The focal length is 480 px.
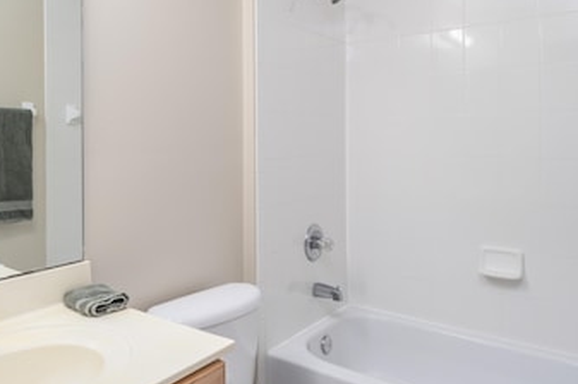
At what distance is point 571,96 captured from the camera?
1.99 metres

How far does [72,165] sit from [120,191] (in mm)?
184

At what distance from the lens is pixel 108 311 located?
1.23 m

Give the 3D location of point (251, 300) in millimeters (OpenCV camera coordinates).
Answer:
(-137, 363, 1684)

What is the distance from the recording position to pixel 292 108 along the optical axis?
2.10 metres

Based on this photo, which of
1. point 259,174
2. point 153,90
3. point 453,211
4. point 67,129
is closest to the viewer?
point 67,129

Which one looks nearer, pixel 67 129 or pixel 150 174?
pixel 67 129

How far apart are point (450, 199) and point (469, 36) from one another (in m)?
0.74

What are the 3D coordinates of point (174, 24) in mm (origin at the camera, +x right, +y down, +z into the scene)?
(-396, -573, 1556)

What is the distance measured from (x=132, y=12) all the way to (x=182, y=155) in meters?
0.50

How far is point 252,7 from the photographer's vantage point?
184cm

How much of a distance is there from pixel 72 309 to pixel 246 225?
82cm

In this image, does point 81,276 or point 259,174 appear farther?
point 259,174

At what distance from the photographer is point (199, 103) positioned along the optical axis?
1.68 m

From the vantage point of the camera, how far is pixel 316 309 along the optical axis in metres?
2.34

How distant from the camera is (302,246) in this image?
7.27 ft

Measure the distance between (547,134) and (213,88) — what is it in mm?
1384

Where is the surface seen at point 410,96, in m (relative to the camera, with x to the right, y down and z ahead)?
(0.58, -0.47, 2.33)

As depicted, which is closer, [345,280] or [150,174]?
[150,174]

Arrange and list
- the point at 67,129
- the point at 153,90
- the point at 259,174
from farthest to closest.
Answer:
the point at 259,174 → the point at 153,90 → the point at 67,129

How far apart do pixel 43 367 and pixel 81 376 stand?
9 cm

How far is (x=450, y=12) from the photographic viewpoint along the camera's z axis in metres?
2.19

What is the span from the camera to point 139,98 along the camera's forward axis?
1460 millimetres
